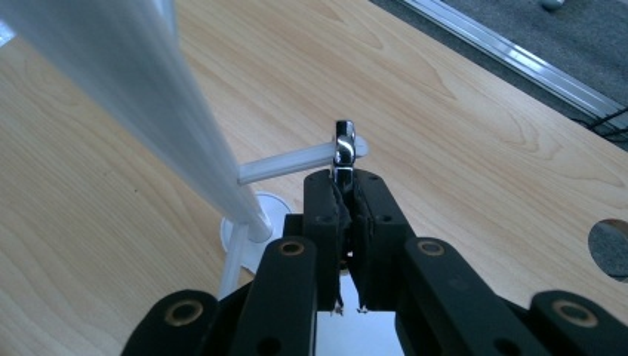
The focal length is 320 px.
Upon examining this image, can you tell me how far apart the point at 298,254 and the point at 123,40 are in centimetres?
5.1

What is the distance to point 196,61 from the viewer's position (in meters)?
0.307

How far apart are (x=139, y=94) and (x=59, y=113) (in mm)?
304

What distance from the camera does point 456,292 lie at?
0.057m

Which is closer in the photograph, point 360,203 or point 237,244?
point 360,203

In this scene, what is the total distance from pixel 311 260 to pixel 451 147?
0.246 meters

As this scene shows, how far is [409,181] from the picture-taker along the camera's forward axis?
26.9 cm

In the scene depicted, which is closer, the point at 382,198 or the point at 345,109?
the point at 382,198

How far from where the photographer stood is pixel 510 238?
254mm

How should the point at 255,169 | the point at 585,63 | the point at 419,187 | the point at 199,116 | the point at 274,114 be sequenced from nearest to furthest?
the point at 199,116 → the point at 255,169 → the point at 419,187 → the point at 274,114 → the point at 585,63

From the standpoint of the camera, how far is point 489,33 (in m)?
1.078

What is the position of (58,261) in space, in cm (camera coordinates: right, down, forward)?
(-19.8, 6.5, 24.8)

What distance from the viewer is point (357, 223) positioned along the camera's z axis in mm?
88

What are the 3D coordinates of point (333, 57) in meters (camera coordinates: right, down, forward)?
(0.020, -0.115, 0.307)

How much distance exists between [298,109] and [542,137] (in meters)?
0.218

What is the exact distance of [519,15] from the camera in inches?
43.17

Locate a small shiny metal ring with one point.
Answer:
[345, 144]

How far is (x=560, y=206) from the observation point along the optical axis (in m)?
0.262
